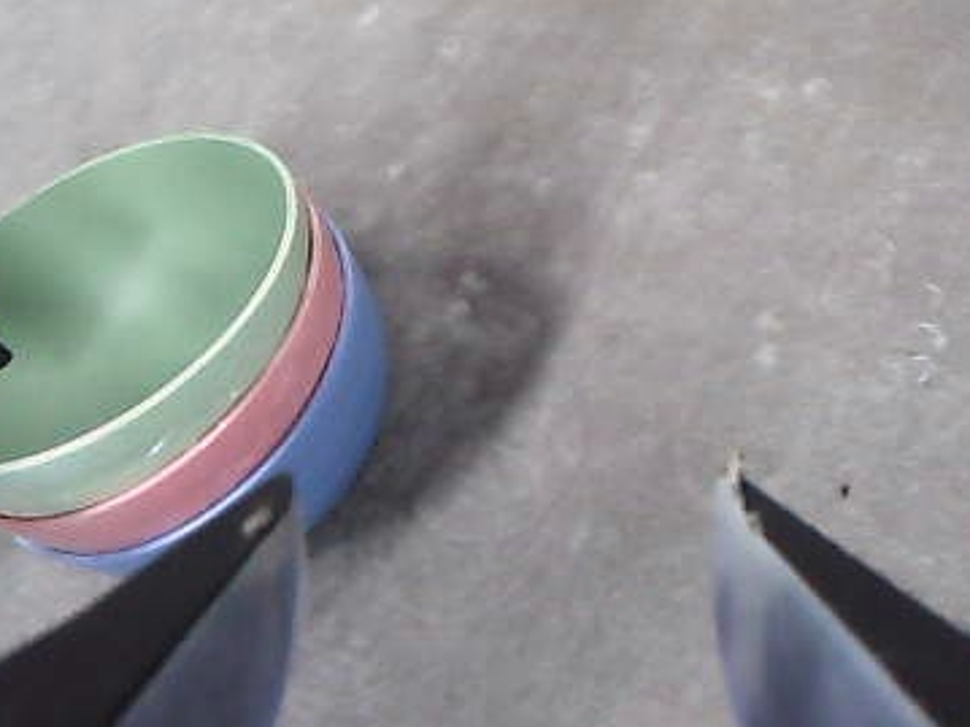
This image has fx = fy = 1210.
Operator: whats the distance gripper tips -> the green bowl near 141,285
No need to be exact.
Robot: 15 inches
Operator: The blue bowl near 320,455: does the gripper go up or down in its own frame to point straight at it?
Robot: down
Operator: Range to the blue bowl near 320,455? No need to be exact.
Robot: 16 inches
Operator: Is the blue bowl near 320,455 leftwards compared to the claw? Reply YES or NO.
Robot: YES
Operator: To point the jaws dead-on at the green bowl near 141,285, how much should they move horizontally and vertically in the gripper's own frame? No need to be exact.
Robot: 6 inches left; 4 inches down
